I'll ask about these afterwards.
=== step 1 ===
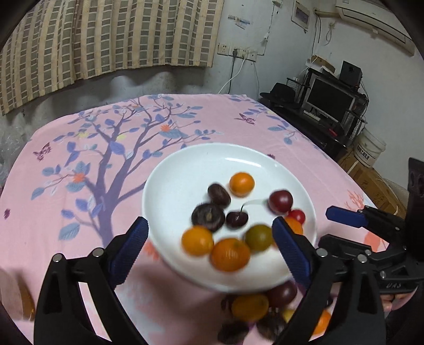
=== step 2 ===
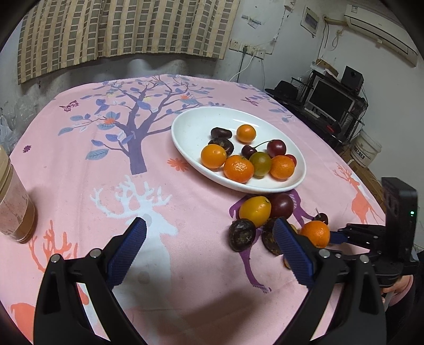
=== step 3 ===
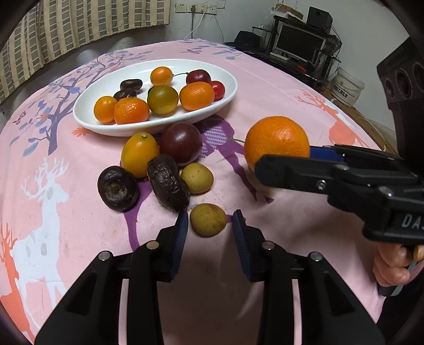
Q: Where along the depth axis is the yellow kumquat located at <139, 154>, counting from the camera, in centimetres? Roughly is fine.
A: 12
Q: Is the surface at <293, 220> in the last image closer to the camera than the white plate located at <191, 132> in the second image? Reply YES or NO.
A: YES.
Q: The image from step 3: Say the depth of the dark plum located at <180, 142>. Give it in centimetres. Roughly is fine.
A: 14
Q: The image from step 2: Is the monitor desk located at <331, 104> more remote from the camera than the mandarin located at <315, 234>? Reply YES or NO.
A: YES.
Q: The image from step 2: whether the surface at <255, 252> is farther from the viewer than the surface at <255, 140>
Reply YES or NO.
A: NO.
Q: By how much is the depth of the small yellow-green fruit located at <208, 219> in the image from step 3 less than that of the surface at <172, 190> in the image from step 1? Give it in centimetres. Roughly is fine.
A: 13
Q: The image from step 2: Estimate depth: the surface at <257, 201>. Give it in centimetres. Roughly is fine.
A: 18
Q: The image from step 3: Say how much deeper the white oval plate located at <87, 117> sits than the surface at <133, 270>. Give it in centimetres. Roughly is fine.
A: 12
